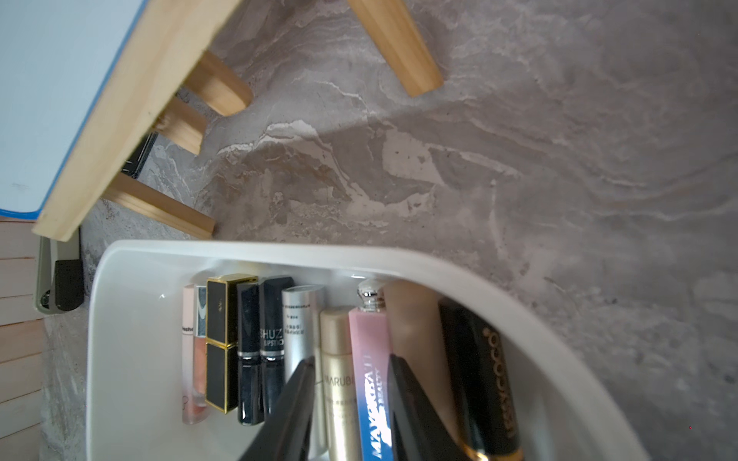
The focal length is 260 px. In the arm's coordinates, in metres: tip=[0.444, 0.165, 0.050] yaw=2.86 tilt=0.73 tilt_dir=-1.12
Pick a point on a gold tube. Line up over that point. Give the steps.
Gold tube: at (338, 351)
Spot straight below the gripper: (381, 363)
Error right in the picture ≈ -0.023 m
Error up in the picture ≈ -0.001 m
Picture right, in the arm's axes = (cos(yaw), sin(yaw)) = (cos(2.86), sin(2.86)) = (-0.961, 0.278)
Picture up, in the arm's axes = (-sin(yaw), cos(yaw)) = (-0.278, -0.961)
Move = error right * picture right + error up * picture up = -0.023 * (-0.961, 0.278) + (-0.001) * (-0.278, -0.961) = (0.022, -0.005) m
Goal = tip + move = (0.444, 0.165) + (0.022, -0.005) = (0.466, 0.160) m
Distance to move = sqrt(0.022^2 + (-0.005)^2) = 0.023 m
Lined up before the move (within 0.02 m)? 0.023 >= 0.02, so no
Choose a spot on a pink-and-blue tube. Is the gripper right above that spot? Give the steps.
Pink-and-blue tube: at (367, 343)
Spot straight below the gripper: (381, 363)
Error right in the picture ≈ -0.006 m
Error up in the picture ≈ 0.006 m
Picture right, in the arm's axes = (cos(yaw), sin(yaw)) = (cos(2.86), sin(2.86)) = (-0.961, 0.278)
Picture up, in the arm's axes = (-sin(yaw), cos(yaw)) = (-0.278, -0.961)
Move = error right * picture right + error up * picture up = -0.006 * (-0.961, 0.278) + 0.006 * (-0.278, -0.961) = (0.004, -0.007) m
Goal = tip + move = (0.444, 0.165) + (0.004, -0.007) = (0.448, 0.158) m
Distance to move = sqrt(0.004^2 + (-0.007)^2) = 0.008 m
Lined up (within 0.02 m)? 0.008 < 0.02, so yes
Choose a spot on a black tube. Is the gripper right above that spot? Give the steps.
Black tube: at (482, 359)
Spot straight below the gripper: (381, 363)
Error right in the picture ≈ 0.037 m
Error up in the picture ≈ 0.008 m
Picture right, in the arm's axes = (cos(yaw), sin(yaw)) = (cos(2.86), sin(2.86)) = (-0.961, 0.278)
Picture up, in the arm's axes = (-sin(yaw), cos(yaw)) = (-0.278, -0.961)
Move = error right * picture right + error up * picture up = 0.037 * (-0.961, 0.278) + 0.008 * (-0.278, -0.961) = (-0.038, 0.003) m
Goal = tip + move = (0.444, 0.165) + (-0.038, 0.003) = (0.406, 0.168) m
Distance to move = sqrt((-0.038)^2 + 0.003^2) = 0.038 m
Lined up (within 0.02 m)? 0.038 >= 0.02, so no
